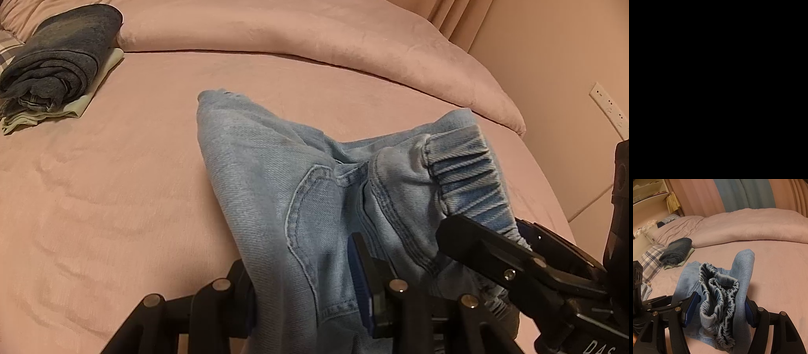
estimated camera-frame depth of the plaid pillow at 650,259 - 0.521 metres
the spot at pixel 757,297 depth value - 0.198 metres
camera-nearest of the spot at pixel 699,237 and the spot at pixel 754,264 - The spot at pixel 754,264
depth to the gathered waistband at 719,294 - 0.101 metres
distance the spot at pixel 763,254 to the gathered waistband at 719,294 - 0.304 metres
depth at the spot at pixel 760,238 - 0.403 metres
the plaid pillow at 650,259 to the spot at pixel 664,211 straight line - 1.176 metres
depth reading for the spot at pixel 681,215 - 1.188 metres
